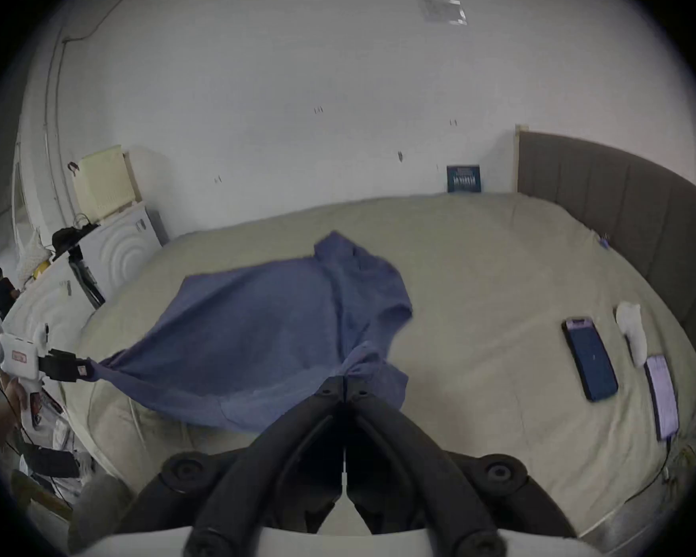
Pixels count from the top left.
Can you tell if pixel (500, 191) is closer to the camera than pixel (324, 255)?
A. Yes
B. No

B

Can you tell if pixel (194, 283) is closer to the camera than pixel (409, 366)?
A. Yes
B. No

B

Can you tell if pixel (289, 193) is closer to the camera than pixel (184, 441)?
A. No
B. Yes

A

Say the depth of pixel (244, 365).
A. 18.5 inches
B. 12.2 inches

B

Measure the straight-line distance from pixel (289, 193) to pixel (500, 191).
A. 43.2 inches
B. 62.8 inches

A

